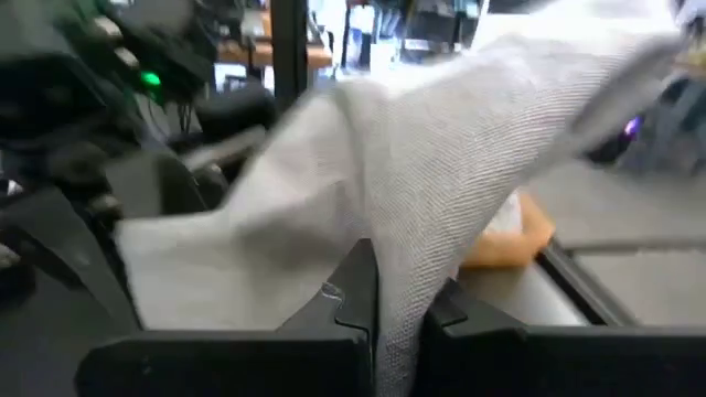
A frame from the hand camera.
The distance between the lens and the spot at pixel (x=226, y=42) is 140 cm.
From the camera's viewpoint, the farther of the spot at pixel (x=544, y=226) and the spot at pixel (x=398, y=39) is the spot at pixel (x=398, y=39).
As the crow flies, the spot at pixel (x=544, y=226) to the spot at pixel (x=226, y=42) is 133 cm.
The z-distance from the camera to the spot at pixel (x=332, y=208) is 13 cm.
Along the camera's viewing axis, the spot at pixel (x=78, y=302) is 40 cm out.
